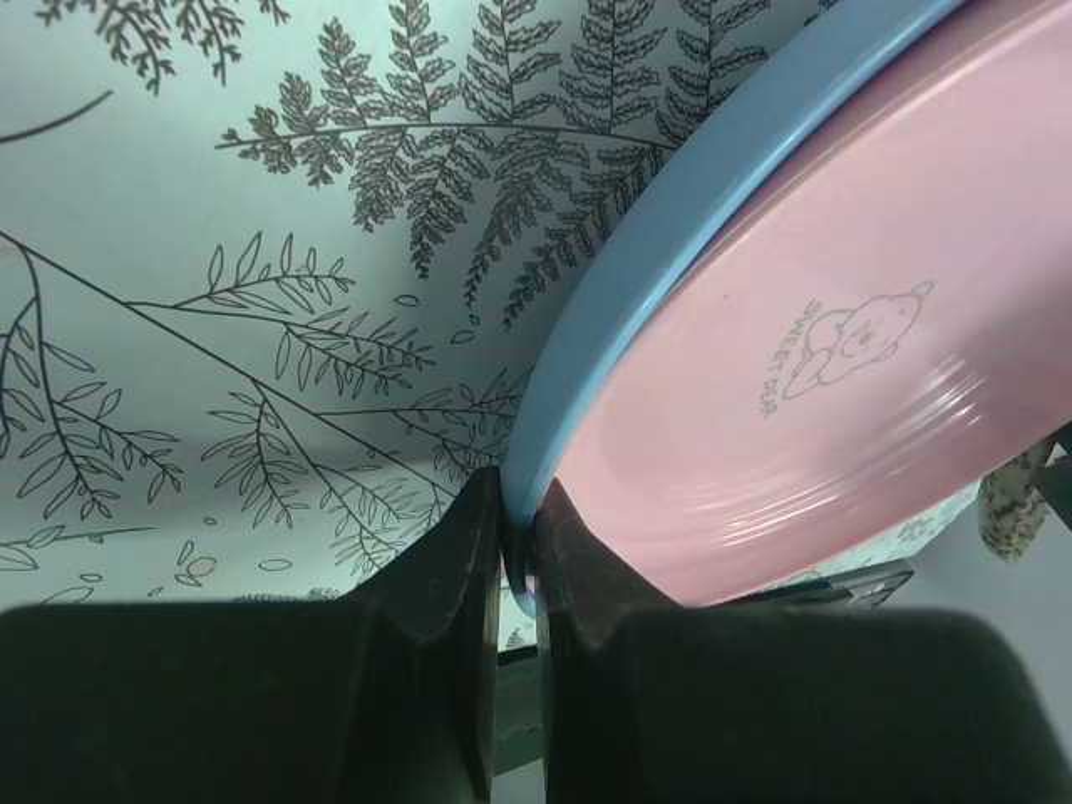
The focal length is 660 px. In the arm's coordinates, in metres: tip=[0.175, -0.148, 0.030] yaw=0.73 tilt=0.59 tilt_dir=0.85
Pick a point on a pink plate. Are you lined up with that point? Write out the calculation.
Pink plate: at (861, 350)
Where the gripper would land: (480, 442)
Offset right in the picture: about 0.098 m
Offset up in the picture: about 0.006 m
Picture right, in the arm's axes = (cos(yaw), sin(yaw)) = (cos(0.73), sin(0.73)) = (0.745, 0.667)
Picture up, in the arm's axes = (-sin(yaw), cos(yaw)) = (-0.667, 0.745)
Move = offset right * picture right + offset up * picture up = 0.098 * (0.745, 0.667) + 0.006 * (-0.667, 0.745) = (0.069, 0.070) m
New position = tip + move = (0.175, -0.148) + (0.069, 0.070) = (0.244, -0.078) m
Distance to move = sqrt(0.069^2 + 0.070^2) = 0.098 m
Lined up (within 0.02 m)? 0.098 >= 0.02, so no
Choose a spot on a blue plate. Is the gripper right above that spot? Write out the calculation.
Blue plate: at (861, 34)
Where the gripper would land: (480, 442)
Offset right in the picture: about 0.030 m
Offset up in the picture: about 0.097 m
Picture right, in the arm's axes = (cos(yaw), sin(yaw)) = (cos(0.73), sin(0.73)) = (0.745, 0.667)
Picture up, in the arm's axes = (-sin(yaw), cos(yaw)) = (-0.667, 0.745)
Move = offset right * picture right + offset up * picture up = 0.030 * (0.745, 0.667) + 0.097 * (-0.667, 0.745) = (-0.042, 0.092) m
New position = tip + move = (0.175, -0.148) + (-0.042, 0.092) = (0.133, -0.056) m
Distance to move = sqrt((-0.042)^2 + 0.092^2) = 0.101 m
Lined up (within 0.02 m)? 0.101 >= 0.02, so no
